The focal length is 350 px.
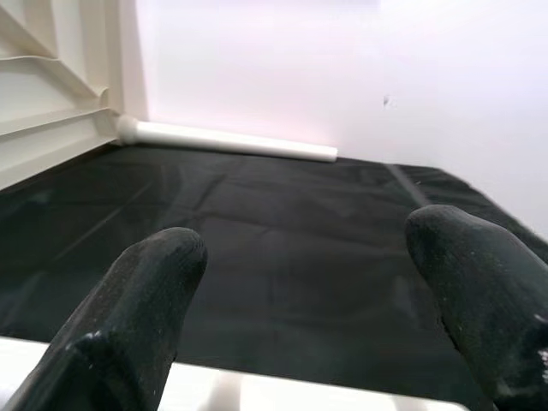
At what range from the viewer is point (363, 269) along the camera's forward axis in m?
0.301

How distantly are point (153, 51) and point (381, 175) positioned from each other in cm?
44.0

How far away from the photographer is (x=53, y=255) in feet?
0.863

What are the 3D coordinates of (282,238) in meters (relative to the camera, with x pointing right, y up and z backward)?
(0.010, -0.037, -0.339)

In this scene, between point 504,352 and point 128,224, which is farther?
point 128,224

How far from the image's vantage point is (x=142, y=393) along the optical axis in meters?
0.065

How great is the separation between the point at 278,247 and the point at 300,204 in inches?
4.70

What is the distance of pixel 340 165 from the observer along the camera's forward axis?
62.0 cm

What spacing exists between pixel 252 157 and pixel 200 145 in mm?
92

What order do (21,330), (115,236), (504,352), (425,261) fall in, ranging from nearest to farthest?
(504,352) < (425,261) < (21,330) < (115,236)

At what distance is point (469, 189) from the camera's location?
1.851 feet

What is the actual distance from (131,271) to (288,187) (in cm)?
41.7

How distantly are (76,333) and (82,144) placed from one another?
0.496 metres

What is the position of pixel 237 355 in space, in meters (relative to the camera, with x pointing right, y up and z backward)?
(-0.020, -0.086, -0.191)

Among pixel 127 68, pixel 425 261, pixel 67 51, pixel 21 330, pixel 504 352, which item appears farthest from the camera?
pixel 127 68

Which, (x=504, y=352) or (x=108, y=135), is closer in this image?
(x=504, y=352)

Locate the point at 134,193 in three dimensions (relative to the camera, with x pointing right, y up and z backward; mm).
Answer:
(-163, 9, -406)

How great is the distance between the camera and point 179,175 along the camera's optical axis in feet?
1.558

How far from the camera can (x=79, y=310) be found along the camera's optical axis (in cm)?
6.4

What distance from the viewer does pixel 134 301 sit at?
2.55 inches

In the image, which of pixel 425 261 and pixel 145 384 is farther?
pixel 425 261

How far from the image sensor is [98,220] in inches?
12.96
